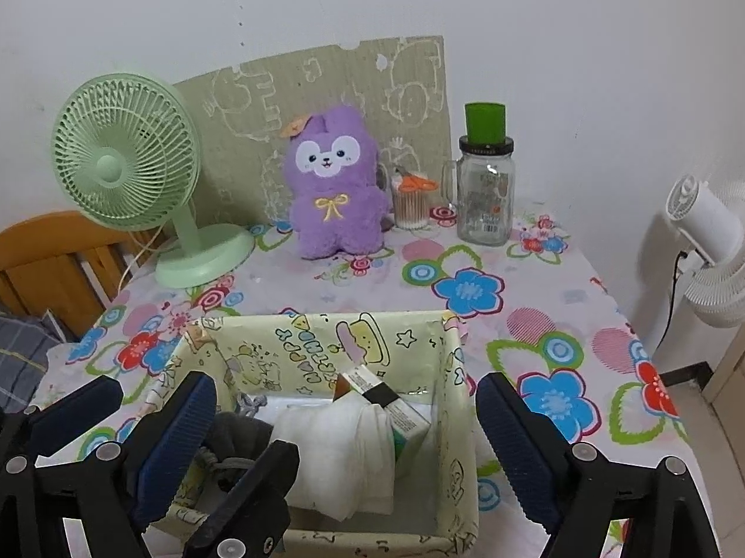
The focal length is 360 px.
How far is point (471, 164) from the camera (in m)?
0.414
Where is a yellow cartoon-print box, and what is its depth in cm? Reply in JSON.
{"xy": [456, 469], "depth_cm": 14.7}
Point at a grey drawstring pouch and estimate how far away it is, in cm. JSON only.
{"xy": [234, 434], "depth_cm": 22.8}
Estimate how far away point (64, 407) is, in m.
0.110
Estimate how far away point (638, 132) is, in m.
0.450
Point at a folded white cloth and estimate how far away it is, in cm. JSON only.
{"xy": [341, 455], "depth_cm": 18.5}
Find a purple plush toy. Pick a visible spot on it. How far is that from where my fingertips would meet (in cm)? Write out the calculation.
Where the fingertips would meet: pixel (348, 378), depth ≈ 12.9 cm
Purple plush toy: pixel (332, 184), depth ≈ 46.0 cm
Ahead = object depth - fingertip depth = 46.0 - 12.9 = 33.1 cm
Right of the fingertips ≈ -1.7 cm
Down from the fingertips ≈ -15.9 cm
Straight-line distance = √(ahead² + right² + down²) = √(33.1² + (-1.7)² + (-15.9)²) = 36.8 cm
